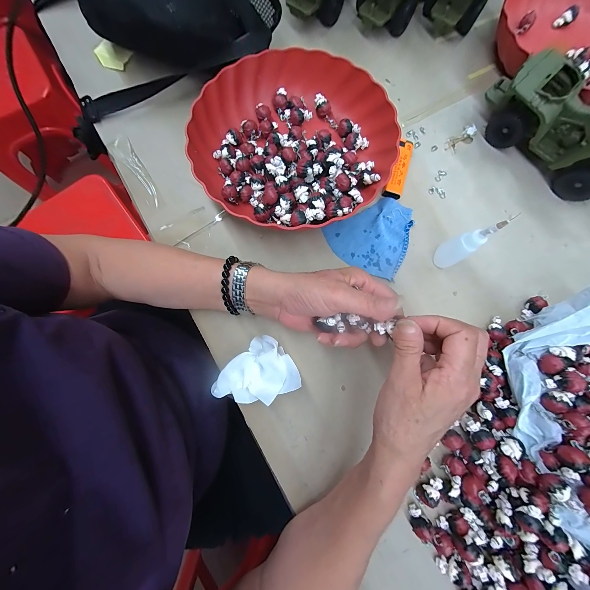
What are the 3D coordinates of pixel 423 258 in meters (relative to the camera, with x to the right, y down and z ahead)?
(0.163, -0.046, 0.319)

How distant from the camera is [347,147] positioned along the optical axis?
1.094 ft

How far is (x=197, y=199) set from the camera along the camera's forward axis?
326 millimetres

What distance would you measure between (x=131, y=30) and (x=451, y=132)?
41.5 cm

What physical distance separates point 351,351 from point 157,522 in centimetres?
22.7

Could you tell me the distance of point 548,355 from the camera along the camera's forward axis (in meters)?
0.252

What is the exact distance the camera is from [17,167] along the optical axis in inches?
28.35

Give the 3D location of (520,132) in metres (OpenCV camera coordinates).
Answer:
(0.291, -0.209, 0.324)

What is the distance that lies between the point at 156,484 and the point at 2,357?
14.5 cm

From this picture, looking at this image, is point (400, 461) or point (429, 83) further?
point (429, 83)

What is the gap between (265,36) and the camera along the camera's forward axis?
333 millimetres

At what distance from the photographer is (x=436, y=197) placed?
1.106 ft

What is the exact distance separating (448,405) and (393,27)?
1.718 feet

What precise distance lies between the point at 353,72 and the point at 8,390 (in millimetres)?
460

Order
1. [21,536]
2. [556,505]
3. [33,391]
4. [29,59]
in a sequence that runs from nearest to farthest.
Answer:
[21,536], [33,391], [556,505], [29,59]

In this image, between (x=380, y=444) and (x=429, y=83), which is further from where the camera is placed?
(x=429, y=83)

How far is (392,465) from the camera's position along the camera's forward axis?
0.632 ft

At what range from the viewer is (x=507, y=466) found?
0.239 meters

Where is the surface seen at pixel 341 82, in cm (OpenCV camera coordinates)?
(6.2, -28.3, 33.6)

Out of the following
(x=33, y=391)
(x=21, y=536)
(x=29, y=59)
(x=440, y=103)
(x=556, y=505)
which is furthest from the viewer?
(x=29, y=59)

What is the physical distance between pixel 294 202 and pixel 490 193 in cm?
27.3

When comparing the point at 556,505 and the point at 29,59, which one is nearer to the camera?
the point at 556,505

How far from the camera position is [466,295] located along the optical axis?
31.5cm
